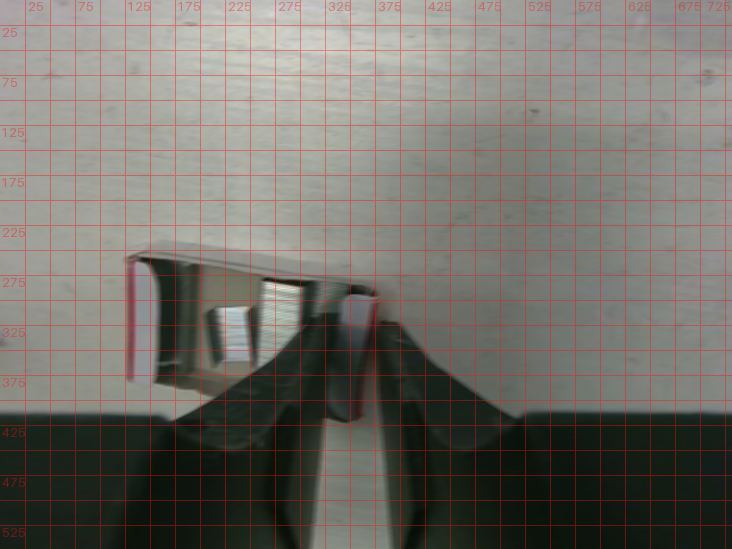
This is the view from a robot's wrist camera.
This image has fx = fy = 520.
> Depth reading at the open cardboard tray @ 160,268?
roughly 0.148 metres
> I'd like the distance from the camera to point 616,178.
roughly 0.134 metres
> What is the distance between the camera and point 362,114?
roughly 0.136 metres
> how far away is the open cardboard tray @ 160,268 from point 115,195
roughly 0.025 metres
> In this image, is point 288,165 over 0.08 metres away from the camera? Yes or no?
yes
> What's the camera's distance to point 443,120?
roughly 0.134 metres
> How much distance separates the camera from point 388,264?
roughly 0.146 metres
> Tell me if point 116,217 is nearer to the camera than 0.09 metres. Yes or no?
no
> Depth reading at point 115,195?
roughly 0.147 metres
